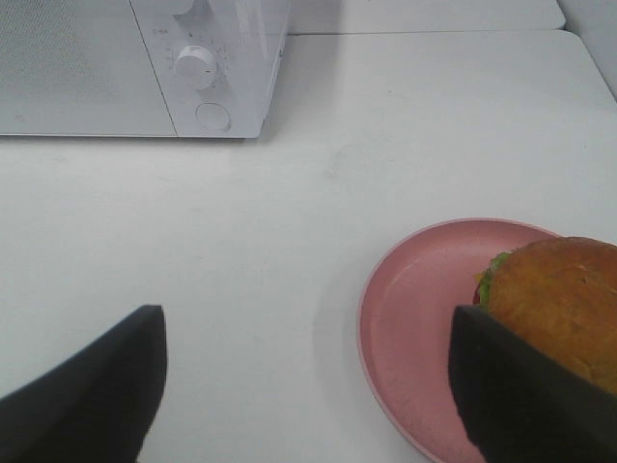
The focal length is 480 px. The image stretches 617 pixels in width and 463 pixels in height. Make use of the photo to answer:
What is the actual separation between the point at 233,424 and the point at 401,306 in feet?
0.499

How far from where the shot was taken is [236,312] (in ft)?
1.335

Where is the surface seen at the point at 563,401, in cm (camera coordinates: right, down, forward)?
(4.0, 2.7, 7.9)

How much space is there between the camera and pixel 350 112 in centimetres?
56.9

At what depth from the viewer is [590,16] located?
24.56 inches

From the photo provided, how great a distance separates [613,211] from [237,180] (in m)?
0.362

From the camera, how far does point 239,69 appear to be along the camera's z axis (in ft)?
1.512

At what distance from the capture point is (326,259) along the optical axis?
43.4 centimetres

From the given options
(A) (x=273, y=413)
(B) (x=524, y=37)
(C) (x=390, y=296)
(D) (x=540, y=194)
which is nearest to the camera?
(A) (x=273, y=413)

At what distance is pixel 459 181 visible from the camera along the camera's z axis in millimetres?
485

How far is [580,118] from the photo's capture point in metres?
0.536

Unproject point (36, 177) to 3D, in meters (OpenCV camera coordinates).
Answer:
(-0.297, -0.060, 0.534)

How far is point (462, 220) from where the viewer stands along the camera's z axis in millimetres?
409

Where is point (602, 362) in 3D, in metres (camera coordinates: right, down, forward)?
(0.151, 0.067, 0.253)

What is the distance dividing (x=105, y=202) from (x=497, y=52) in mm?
513

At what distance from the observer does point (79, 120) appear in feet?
1.743

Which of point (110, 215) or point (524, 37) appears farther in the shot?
point (524, 37)

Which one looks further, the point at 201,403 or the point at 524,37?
the point at 524,37

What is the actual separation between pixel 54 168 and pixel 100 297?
0.653 feet

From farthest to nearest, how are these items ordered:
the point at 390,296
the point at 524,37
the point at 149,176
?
the point at 524,37
the point at 149,176
the point at 390,296

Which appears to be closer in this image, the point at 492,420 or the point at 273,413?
the point at 492,420

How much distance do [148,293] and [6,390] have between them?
123 millimetres

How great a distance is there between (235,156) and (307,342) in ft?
0.787
